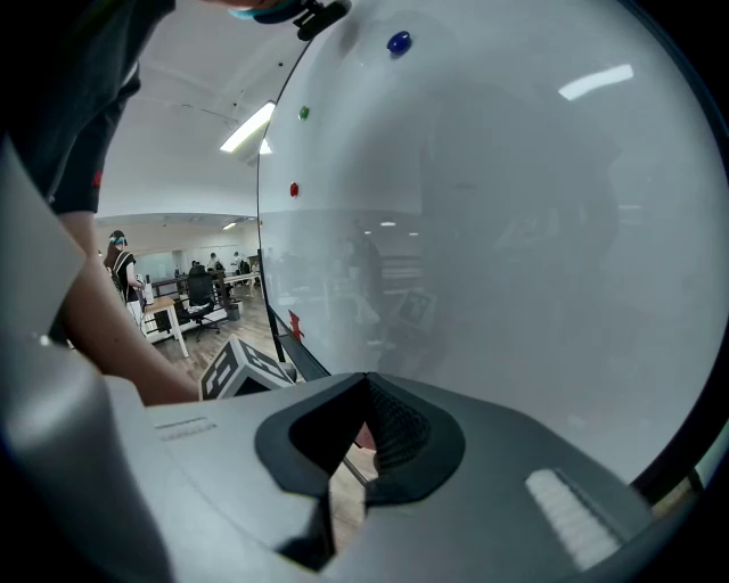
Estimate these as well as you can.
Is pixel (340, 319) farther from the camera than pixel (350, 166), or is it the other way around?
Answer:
pixel (340, 319)
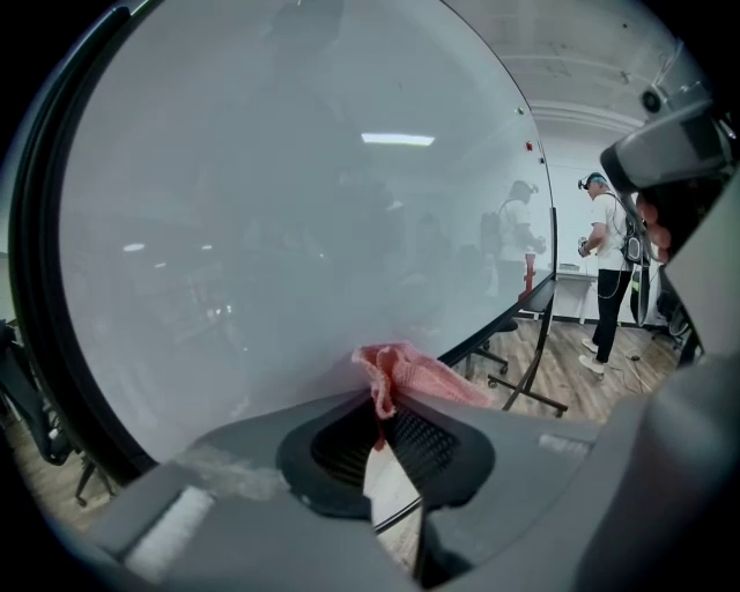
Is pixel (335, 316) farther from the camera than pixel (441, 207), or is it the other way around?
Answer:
pixel (441, 207)
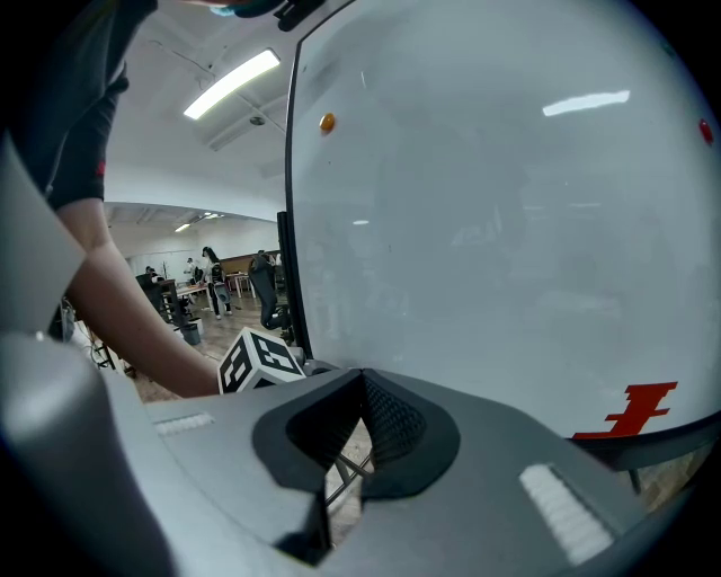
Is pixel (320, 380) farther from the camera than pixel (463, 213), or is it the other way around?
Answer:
pixel (463, 213)
